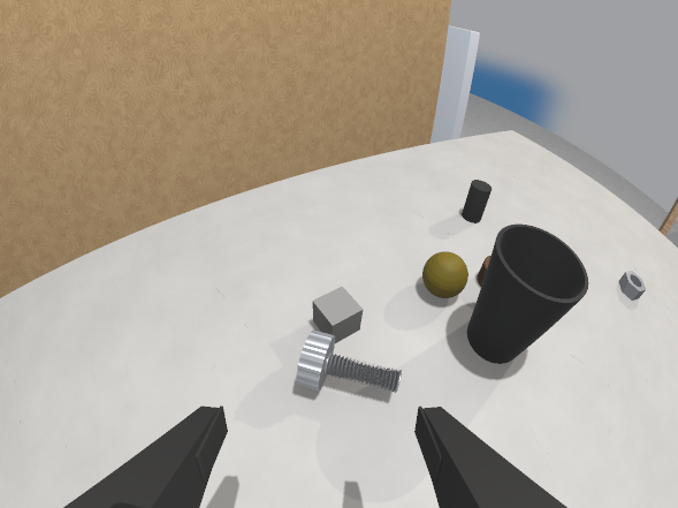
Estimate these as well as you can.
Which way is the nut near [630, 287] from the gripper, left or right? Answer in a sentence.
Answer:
The nut near [630, 287] lies to the gripper's right.
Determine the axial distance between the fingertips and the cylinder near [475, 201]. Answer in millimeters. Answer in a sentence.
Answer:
The along-axis distance from the fingertips to the cylinder near [475, 201] works out to 256 mm.
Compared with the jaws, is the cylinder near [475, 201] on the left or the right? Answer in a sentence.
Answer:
To center on the cylinder near [475, 201], the arm must translate right.
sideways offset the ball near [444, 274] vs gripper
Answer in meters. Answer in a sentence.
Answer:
The side-to-side move that centers the gripper on the ball near [444, 274] is 0.095 m right.
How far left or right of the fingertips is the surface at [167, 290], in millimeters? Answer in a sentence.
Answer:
For the fingers to line up with the surface at [167, 290], the hand should shift 145 mm left.
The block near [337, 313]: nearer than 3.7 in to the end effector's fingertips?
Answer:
No
